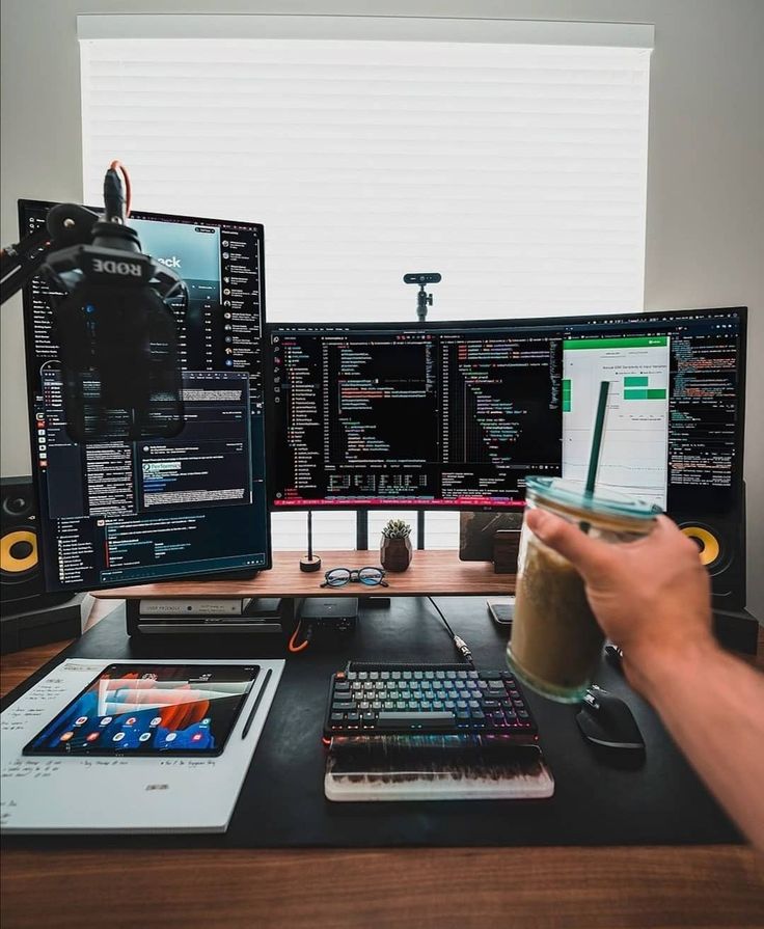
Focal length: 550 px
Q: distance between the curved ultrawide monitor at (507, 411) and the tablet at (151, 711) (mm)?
Roughly 593 millimeters
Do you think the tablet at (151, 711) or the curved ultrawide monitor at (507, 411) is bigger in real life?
The curved ultrawide monitor
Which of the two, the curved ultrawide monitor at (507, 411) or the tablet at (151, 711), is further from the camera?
The curved ultrawide monitor
